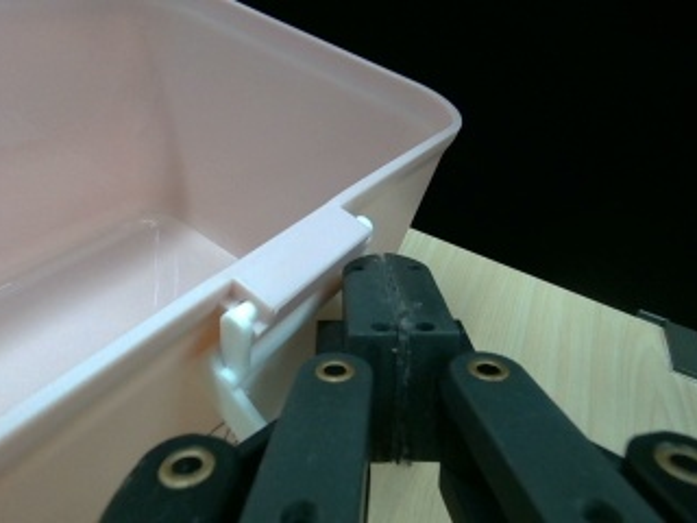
I want to know how far pixel (x=149, y=402) is from the camera.
A) 52 mm
B) 87 mm
C) 145 mm
D) 241 mm
B) 87 mm
Which is more close to camera, pixel (x=595, y=386) or pixel (x=136, y=343)?
A) pixel (x=136, y=343)
B) pixel (x=595, y=386)
A) pixel (x=136, y=343)
What's the camera depth reading for pixel (x=591, y=341)?
A) 559 mm
B) 136 mm
C) 276 mm
C) 276 mm
depth check: pixel (x=491, y=293) beyond pixel (x=412, y=319)?
A) Yes
B) No
A) Yes
Determine the distance from pixel (x=491, y=293) to pixel (x=149, y=402).
A) 118 mm
B) 243 mm
B) 243 mm
Estimate the distance that separates pixel (x=595, y=386) and pixel (x=136, y=343).
A) 149 mm
B) 244 mm
B) 244 mm
Estimate, in the real 3D scene, the distance from pixel (x=329, y=391) to pixel (x=591, y=341).
A) 561 mm
B) 257 mm
C) 1227 mm
B) 257 mm
